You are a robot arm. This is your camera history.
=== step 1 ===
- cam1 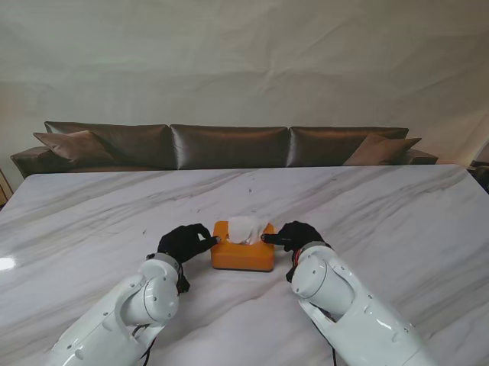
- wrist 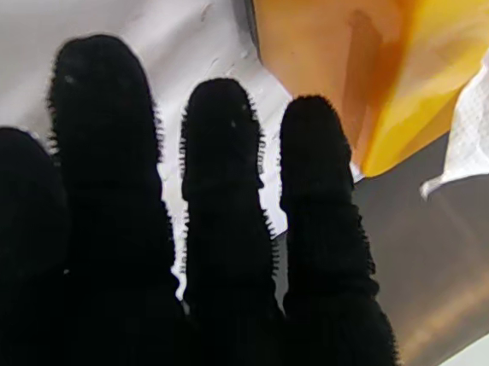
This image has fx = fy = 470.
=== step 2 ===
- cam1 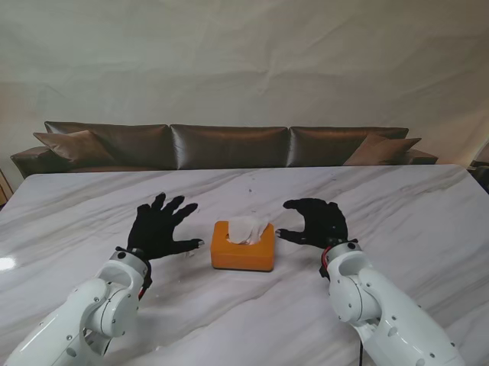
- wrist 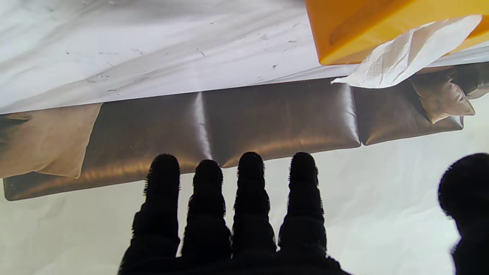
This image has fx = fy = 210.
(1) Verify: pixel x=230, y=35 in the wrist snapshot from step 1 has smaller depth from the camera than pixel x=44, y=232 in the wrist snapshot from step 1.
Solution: No.
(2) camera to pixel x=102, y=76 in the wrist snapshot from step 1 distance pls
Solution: Around 9.2 cm.
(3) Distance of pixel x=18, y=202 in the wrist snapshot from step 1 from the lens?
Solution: Around 7.7 cm.
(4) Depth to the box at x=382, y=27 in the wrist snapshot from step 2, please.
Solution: Around 11.9 cm.
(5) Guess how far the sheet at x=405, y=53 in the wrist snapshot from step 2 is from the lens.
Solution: Around 15.0 cm.
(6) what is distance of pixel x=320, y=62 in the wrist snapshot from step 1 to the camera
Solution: Around 13.4 cm.
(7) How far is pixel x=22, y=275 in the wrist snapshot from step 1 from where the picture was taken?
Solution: Around 7.7 cm.
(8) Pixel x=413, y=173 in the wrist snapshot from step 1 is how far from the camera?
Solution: Around 49.6 cm.
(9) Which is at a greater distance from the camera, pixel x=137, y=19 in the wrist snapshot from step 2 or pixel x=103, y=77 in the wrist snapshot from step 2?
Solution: Pixel x=103, y=77 in the wrist snapshot from step 2.
